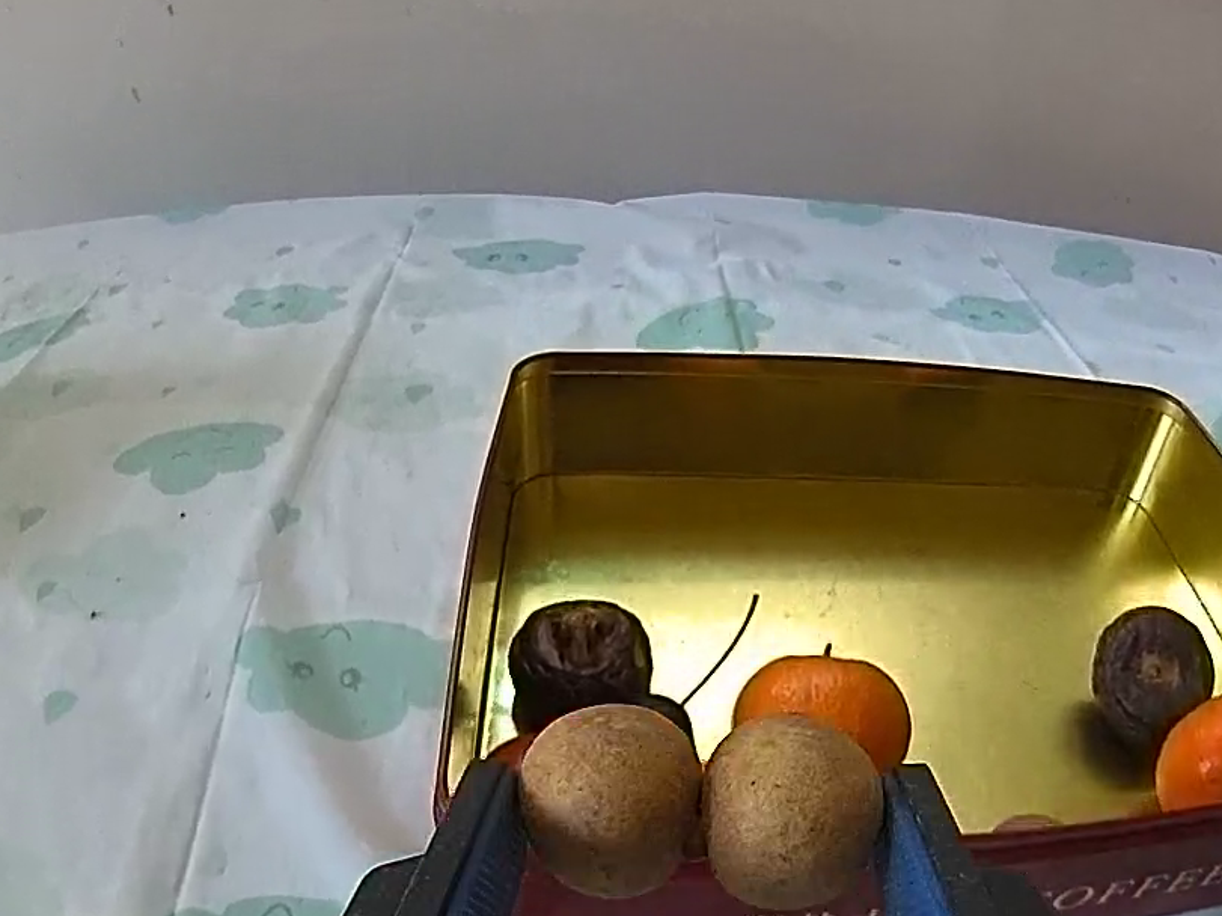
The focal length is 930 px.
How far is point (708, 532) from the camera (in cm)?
30.3
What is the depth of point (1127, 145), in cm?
63.4
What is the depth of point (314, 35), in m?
0.554
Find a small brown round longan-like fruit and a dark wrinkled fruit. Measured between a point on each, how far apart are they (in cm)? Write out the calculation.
Small brown round longan-like fruit: at (611, 776), depth ≈ 11.0 cm
Dark wrinkled fruit: at (1154, 668), depth ≈ 23.6 cm
Difference in the image plane ≈ 13.9 cm
Depth difference = 23.6 - 11.0 = 12.6 cm
Distance = √(difference in the image plane² + depth difference²) = √(13.9² + 12.6²) = 18.8 cm
